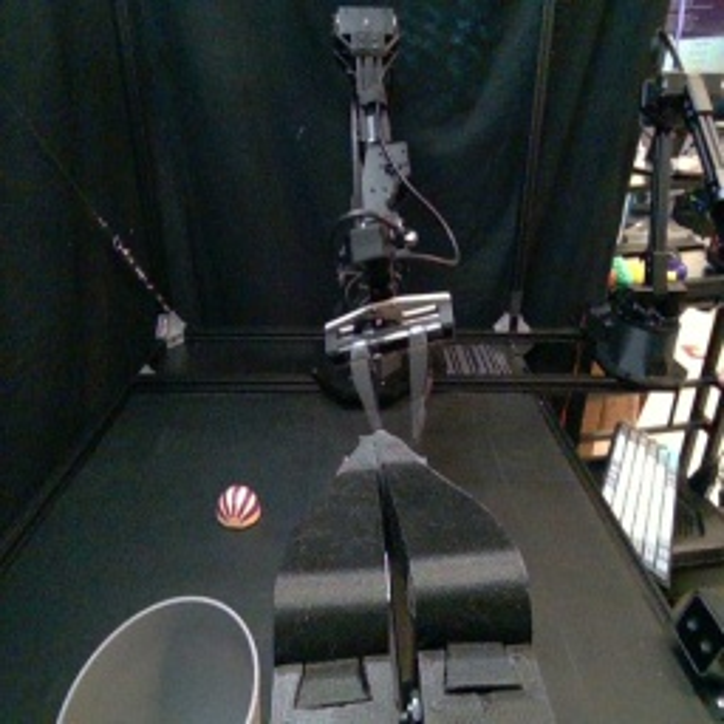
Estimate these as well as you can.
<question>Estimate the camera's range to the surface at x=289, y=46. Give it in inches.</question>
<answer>37.2 in</answer>
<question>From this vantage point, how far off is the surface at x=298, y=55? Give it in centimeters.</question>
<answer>95.0 cm</answer>
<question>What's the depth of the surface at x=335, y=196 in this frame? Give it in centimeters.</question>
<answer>103.7 cm</answer>
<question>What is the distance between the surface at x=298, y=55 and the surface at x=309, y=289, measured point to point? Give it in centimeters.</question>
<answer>39.5 cm</answer>
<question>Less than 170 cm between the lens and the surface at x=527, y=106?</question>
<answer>yes</answer>
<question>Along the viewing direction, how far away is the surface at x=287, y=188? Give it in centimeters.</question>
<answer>103.3 cm</answer>
